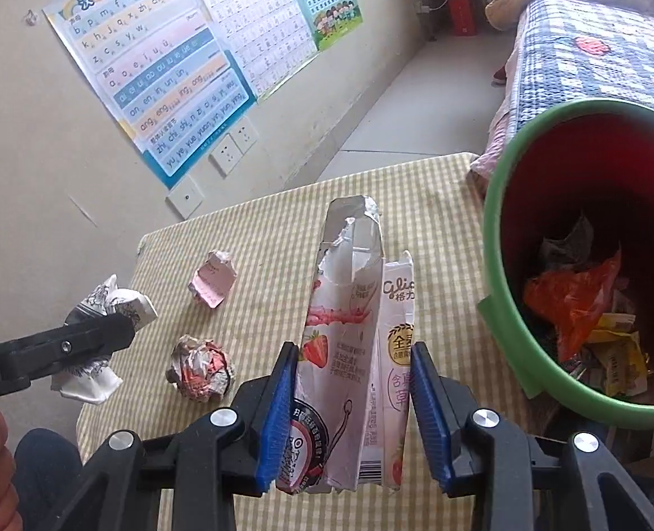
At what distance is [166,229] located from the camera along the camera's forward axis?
0.57 m

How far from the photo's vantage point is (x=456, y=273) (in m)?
0.31

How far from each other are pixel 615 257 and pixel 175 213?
0.91m

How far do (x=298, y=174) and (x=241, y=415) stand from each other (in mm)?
1180

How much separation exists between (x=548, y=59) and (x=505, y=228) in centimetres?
44.6

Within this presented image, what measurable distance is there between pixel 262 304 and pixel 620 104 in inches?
16.02

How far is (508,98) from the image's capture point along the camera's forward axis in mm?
416

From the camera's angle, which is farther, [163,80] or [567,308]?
[163,80]

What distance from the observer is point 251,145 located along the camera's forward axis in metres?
1.00

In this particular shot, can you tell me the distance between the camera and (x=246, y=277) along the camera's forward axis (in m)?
0.42

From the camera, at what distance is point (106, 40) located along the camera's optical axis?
0.55 meters

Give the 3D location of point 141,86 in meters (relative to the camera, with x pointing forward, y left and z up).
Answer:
(0.665, 0.452, 0.426)

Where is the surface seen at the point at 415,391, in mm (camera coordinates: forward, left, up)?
(96, -26, -38)

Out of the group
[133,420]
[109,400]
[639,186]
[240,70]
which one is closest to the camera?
[639,186]

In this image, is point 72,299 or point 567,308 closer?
point 567,308

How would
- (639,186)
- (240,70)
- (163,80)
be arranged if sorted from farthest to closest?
(240,70) > (163,80) > (639,186)

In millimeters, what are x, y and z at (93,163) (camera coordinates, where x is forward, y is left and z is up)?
(626, 528, 227)

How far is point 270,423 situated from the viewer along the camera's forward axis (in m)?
0.08

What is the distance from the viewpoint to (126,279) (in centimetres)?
75.3

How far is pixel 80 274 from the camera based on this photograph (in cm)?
64.9

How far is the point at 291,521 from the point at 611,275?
0.34m

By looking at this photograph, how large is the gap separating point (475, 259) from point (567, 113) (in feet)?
0.54

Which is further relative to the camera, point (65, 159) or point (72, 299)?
point (72, 299)
